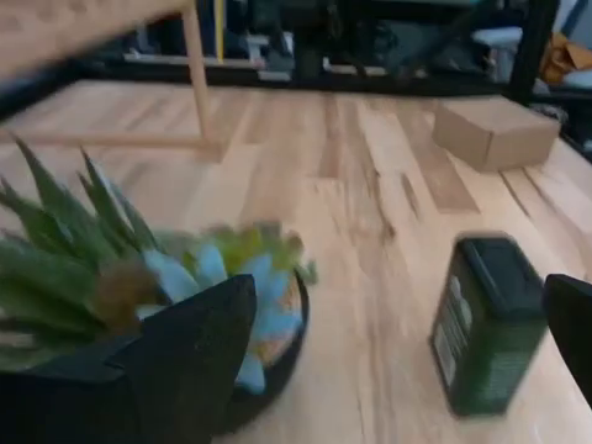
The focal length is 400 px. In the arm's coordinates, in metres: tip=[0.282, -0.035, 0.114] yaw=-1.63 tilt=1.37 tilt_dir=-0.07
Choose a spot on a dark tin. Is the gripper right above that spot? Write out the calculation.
Dark tin: at (487, 326)
Where the gripper would land: below the picture
Gap right in the picture ≈ 0.052 m
Gap up in the picture ≈ 0.045 m
Picture right, in the arm's axes = (cos(yaw), sin(yaw)) = (cos(-1.63), sin(-1.63)) = (-0.059, -0.998)
Picture up, in the arm's axes = (-sin(yaw), cos(yaw)) = (0.998, -0.059)
Move = gap right × picture right + gap up × picture up = 0.052 × (-0.059, -0.998) + 0.045 × (0.998, -0.059) = (0.042, -0.055) m
New position = tip + move = (0.282, -0.035) + (0.042, -0.055) = (0.324, -0.090) m
Length of the move = √(0.042² + (-0.055)²) = 0.069 m
Lined up (within 0.02 m)? 0.069 ≥ 0.02, so no
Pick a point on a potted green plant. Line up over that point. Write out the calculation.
Potted green plant: at (119, 271)
Where the gripper would land: below the picture
Gap right in the picture ≈ -0.091 m
Gap up in the picture ≈ 0.023 m
Picture right, in the arm's axes = (cos(yaw), sin(yaw)) = (cos(-1.63), sin(-1.63)) = (-0.059, -0.998)
Picture up, in the arm's axes = (-sin(yaw), cos(yaw)) = (0.998, -0.059)
Move = gap right × picture right + gap up × picture up = -0.091 × (-0.059, -0.998) + 0.023 × (0.998, -0.059) = (0.028, 0.089) m
New position = tip + move = (0.282, -0.035) + (0.028, 0.089) = (0.310, 0.054) m
Length of the move = √(0.028² + 0.089²) = 0.093 m
Lined up already (within 0.02 m)? 0.093 ≥ 0.02, so no
